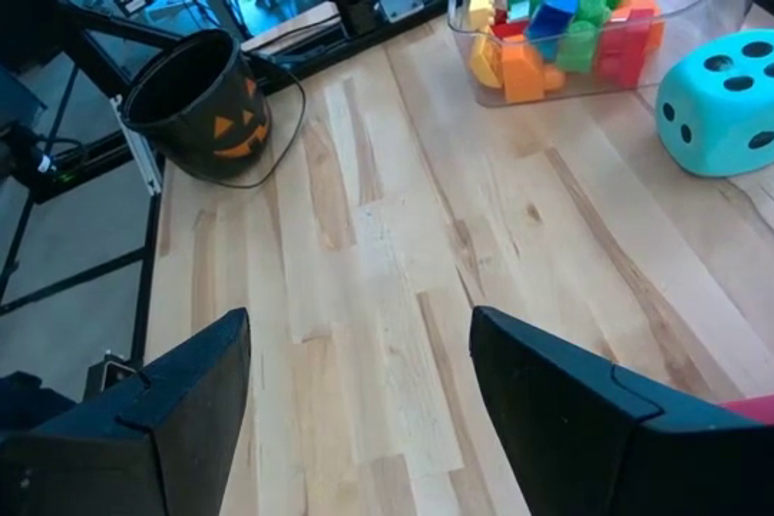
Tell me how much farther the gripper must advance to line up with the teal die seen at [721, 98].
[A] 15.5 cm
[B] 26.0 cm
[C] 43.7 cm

B

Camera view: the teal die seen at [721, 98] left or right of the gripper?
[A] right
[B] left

A

